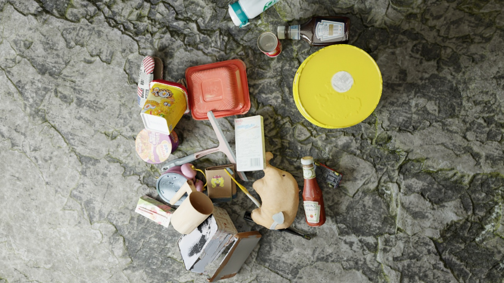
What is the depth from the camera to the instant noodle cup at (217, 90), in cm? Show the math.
Edge pixels: (188, 95), (248, 86)
Real size across the line of sight ≈ 17.5 cm
Apparent size = √((248 − 188)² + (95 − 86)²) = 61 px
Focal length ≈ 360 px
Distance from the camera = focal length × real size ÷ apparent size = 360 × 17.5 ÷ 61 = 103.3 cm
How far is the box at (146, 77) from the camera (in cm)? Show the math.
Edge pixels: (150, 56), (142, 107)
Real size across the line of sight ≈ 15.7 cm
Apparent size = √((150 − 142)² + (107 − 56)²) = 52 px
Distance from the camera = focal length × real size ÷ apparent size = 360 × 15.7 ÷ 52 = 108.7 cm
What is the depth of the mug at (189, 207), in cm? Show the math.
Edge pixels: (206, 194), (173, 228)
Real size across the line of sight ≈ 13.4 cm
Apparent size = √((206 − 173)² + (228 − 194)²) = 47 px
Distance from the camera = focal length × real size ÷ apparent size = 360 × 13.4 ÷ 47 = 102.6 cm
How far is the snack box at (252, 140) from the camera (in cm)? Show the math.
Edge pixels: (248, 116), (251, 171)
Real size across the line of sight ≈ 15.9 cm
Apparent size = √((251 − 248)² + (171 − 116)²) = 55 px
Distance from the camera = focal length × real size ÷ apparent size = 360 × 15.9 ÷ 55 = 104.1 cm
